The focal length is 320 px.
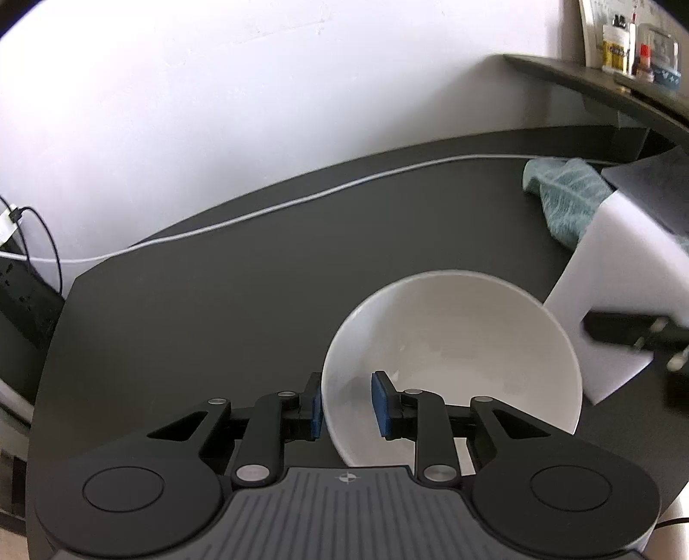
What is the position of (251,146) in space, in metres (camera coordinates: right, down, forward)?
(-0.132, -0.228, 0.428)

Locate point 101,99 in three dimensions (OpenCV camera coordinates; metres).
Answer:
(-0.326, -0.278, 0.299)

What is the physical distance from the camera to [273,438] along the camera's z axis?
0.251 feet

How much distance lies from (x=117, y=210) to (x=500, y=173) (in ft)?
1.809

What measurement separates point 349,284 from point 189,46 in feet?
1.209

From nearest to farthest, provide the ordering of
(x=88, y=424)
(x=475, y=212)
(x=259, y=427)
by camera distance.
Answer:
1. (x=259, y=427)
2. (x=88, y=424)
3. (x=475, y=212)

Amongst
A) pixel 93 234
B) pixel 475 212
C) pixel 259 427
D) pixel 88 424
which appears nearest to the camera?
pixel 259 427

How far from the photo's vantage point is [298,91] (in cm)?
39.0

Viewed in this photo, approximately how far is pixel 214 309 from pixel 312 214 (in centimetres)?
15.0

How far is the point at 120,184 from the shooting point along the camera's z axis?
1.308 ft

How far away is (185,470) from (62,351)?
1.301 feet

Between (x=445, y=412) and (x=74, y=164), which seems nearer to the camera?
(x=445, y=412)

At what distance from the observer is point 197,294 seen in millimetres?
312

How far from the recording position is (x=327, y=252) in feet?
1.035

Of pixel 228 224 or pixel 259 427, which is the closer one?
pixel 259 427

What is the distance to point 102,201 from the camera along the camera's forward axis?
1.332ft

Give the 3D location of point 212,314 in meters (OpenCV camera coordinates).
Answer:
(-0.120, 0.007, 0.291)

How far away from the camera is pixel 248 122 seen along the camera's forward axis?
40.1 cm

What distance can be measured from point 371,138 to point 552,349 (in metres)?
0.428

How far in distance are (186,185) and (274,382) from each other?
0.358 metres

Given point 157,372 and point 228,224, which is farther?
point 228,224

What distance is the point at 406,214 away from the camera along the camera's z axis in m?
0.334

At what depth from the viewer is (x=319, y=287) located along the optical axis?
0.946ft
